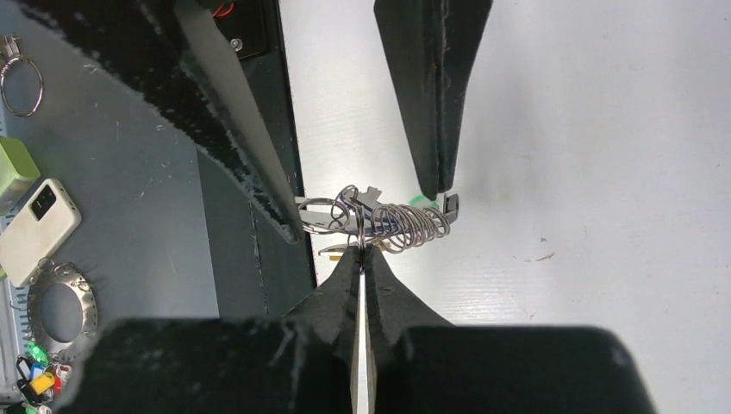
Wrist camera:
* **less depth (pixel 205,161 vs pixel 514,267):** pixel 514,267
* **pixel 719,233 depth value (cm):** 30
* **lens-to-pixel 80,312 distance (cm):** 52
